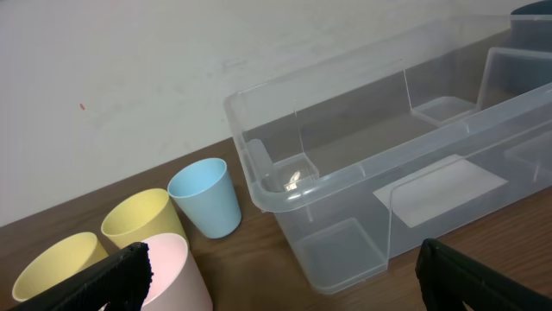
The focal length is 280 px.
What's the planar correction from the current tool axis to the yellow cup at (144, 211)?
Left 16.7 centimeters / down 14.3 centimeters.
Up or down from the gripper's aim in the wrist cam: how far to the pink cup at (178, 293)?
Down 12.1 centimeters.
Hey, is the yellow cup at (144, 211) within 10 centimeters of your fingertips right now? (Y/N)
N.
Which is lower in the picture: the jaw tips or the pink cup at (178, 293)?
The pink cup at (178, 293).
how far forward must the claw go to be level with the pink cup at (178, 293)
Roughly 7.9 centimeters.
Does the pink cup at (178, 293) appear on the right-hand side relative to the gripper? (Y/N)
N.
